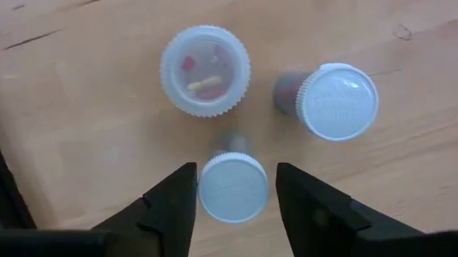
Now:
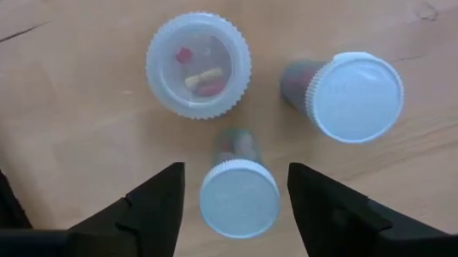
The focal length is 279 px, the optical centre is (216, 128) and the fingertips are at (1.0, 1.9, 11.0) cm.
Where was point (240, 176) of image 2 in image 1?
[235, 166]
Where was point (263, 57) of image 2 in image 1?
[259, 68]
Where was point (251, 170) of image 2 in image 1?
[245, 162]
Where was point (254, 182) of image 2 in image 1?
[247, 172]
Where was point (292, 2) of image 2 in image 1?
[286, 19]
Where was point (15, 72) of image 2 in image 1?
[28, 74]
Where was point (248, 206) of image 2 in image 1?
[242, 193]
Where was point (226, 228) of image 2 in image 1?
[221, 213]
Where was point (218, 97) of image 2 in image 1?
[221, 98]
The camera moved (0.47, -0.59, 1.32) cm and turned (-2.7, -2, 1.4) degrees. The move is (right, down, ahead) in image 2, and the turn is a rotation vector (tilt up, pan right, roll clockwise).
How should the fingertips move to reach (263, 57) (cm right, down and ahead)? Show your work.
Match in image 1: (259, 68)
Lens distortion: small
Without the rotation = (259, 68) rotated by (2.7, 2, -1.4) degrees = (268, 53)
Shift in x = 268 - 263 = 5 px, too small to triangulate
Depth by eye ≈ 14.3 cm
Right of the camera = (x - centre x) · depth / focal length = (263 - 216) · 14.3 / 279 = 2.4 cm
Down from the camera = (y - centre y) · depth / focal length = (57 - 128) · 14.3 / 279 = -3.6 cm
Offset = (right, down, depth) - fingertips = (2.4, -3.6, 14.3) - (1.0, 1.9, 11.0) = (1.4, -5.5, 3.3) cm
Between the fingers? no
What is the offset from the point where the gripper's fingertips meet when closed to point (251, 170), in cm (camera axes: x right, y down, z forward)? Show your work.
Match in image 1: (245, 162)
Lens distortion: small
Without the rotation = (245, 162) rotated by (2.7, 2, -1.4) degrees = (255, 148)
Shift in y = 148 - 170 = -22 px
Pixels from centre = 148 - 128 = 20 px
Depth = (focal length · move down - pixels from centre · move ahead) / shift = (279 · (-0.59) - 20 · 1.32) / (-22) = (-164.61 - 26.4) / (-22) = -191.01 / (-22) = 8.7 cm
Right of the camera = (x - centre x) · depth / focal length = (251 - 216) · 8.7 / 279 = 1.1 cm
Down from the camera = (y - centre y) · depth / focal length = (170 - 128) · 8.7 / 279 = 1.3 cm
Offset = (right, down, depth) - fingertips = (1.1, 1.3, 8.7) - (1.0, 1.9, 11.0) = (0.1, -0.6, -2.3) cm
Between the fingers? maybe
